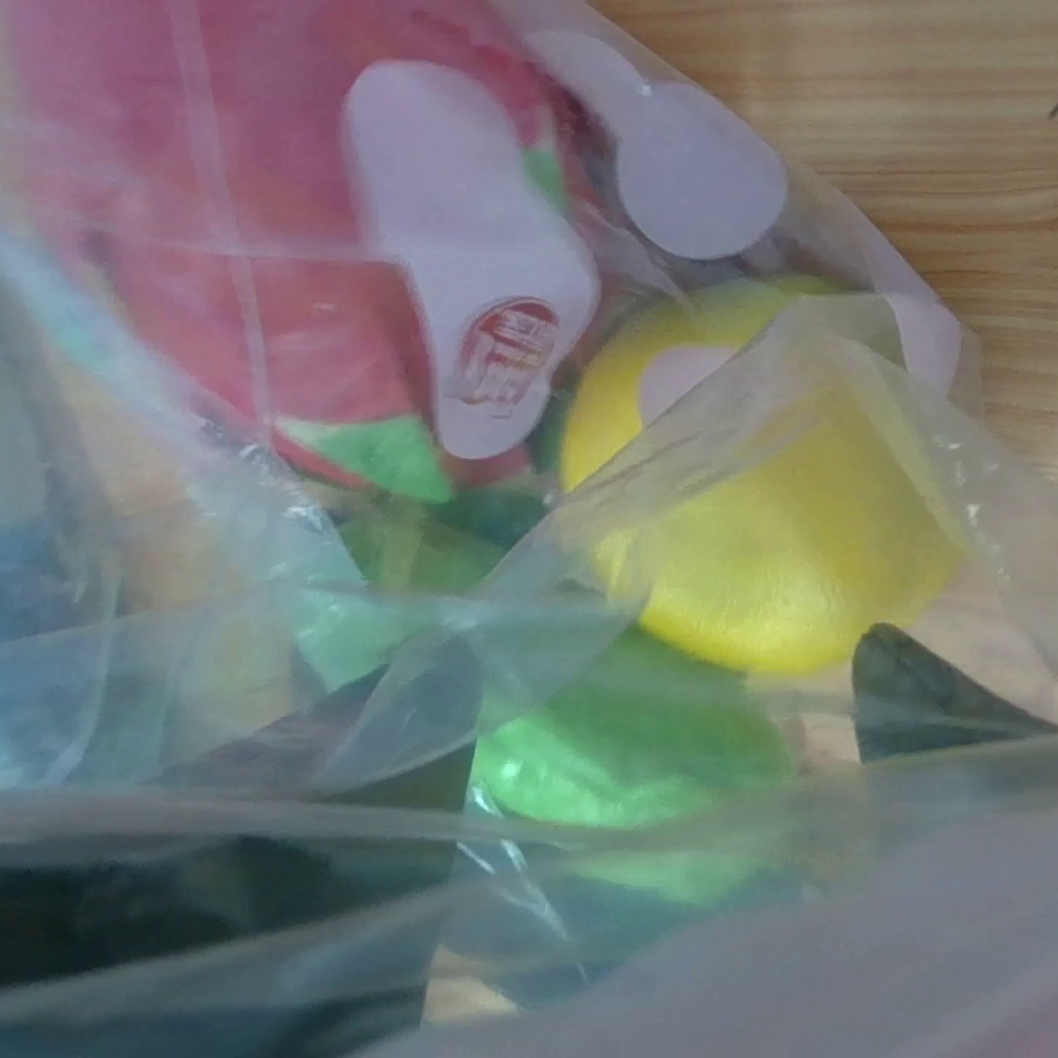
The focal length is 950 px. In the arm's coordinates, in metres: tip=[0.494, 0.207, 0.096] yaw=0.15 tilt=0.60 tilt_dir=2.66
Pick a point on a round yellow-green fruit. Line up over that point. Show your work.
Round yellow-green fruit: pixel (807, 553)
Going straight down, the gripper lands at: (730, 561)
Error right in the picture ≈ 0.013 m
Error up in the picture ≈ 0.003 m
Picture right, in the arm's axes = (cos(yaw), sin(yaw)) = (cos(0.15), sin(0.15)) = (0.989, 0.149)
Picture up, in the arm's axes = (-sin(yaw), cos(yaw)) = (-0.149, 0.989)
Move = error right × picture right + error up × picture up = 0.013 × (0.989, 0.149) + 0.003 × (-0.149, 0.989) = (0.012, 0.005) m
New position = tip + move = (0.494, 0.207) + (0.012, 0.005) = (0.506, 0.212) m
Length of the move = √(0.012² + 0.005²) = 0.013 m
Lined up already (within 0.02 m)? 0.013 < 0.02, so yes
